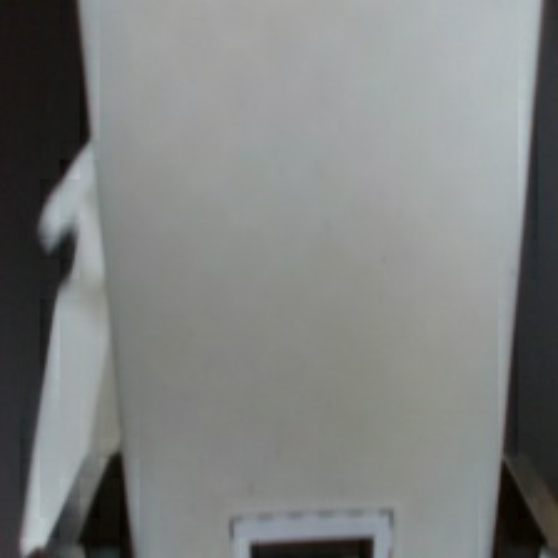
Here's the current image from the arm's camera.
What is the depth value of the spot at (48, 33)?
21 centimetres from the camera.
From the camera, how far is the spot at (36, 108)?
That's 21 centimetres.
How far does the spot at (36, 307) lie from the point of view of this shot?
That's 23 centimetres.
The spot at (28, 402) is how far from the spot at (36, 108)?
Approximately 10 centimetres.
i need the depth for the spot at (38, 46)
21 centimetres.
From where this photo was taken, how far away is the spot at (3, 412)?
24 centimetres from the camera.
